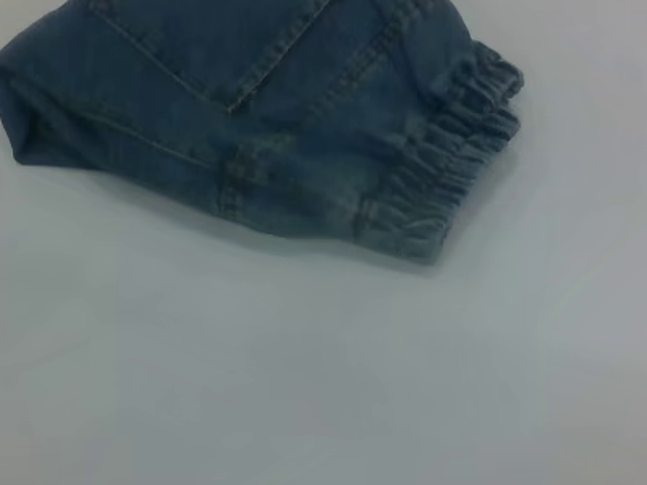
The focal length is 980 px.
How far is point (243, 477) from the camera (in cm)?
45.4
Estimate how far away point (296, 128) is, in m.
0.52
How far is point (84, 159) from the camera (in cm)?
57.5
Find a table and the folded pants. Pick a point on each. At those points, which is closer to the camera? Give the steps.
Table: at (285, 404), depth ≈ 47.2 cm
Folded pants: at (253, 83), depth ≈ 53.1 cm
Depths: 47.2 < 53.1
Answer: table
